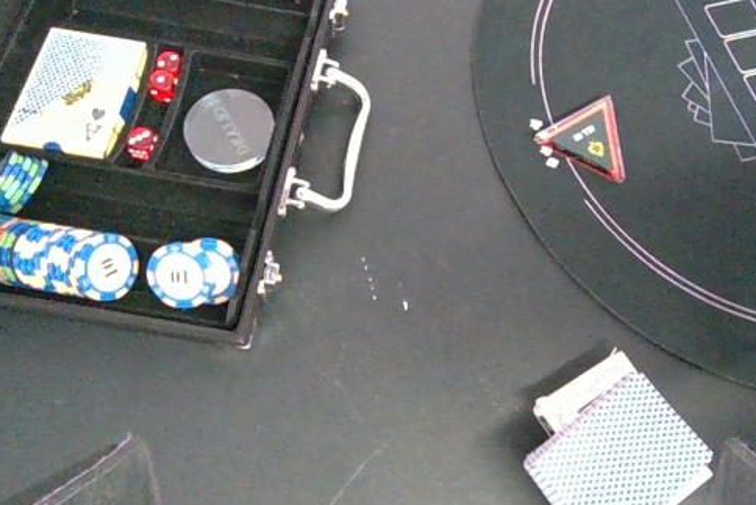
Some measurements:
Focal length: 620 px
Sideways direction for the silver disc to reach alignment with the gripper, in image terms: right.
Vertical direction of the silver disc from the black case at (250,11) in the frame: down
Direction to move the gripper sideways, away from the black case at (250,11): right.
